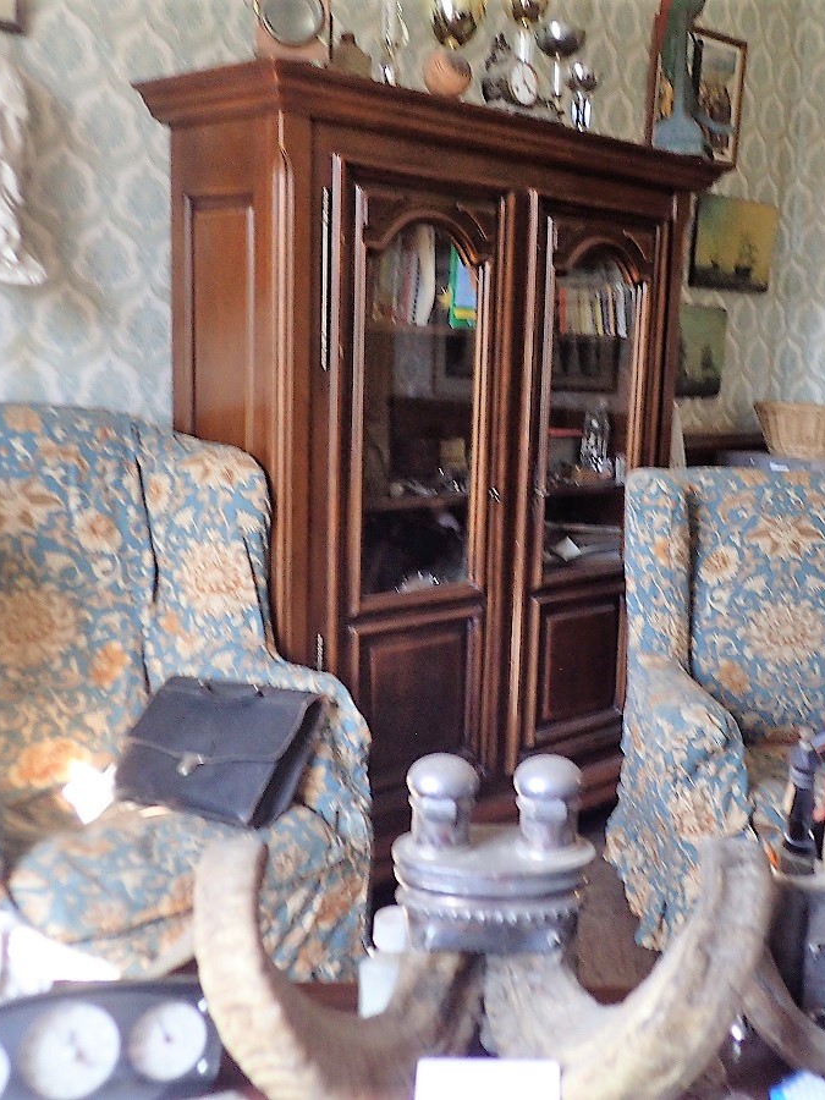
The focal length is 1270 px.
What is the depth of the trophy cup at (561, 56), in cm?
318.4
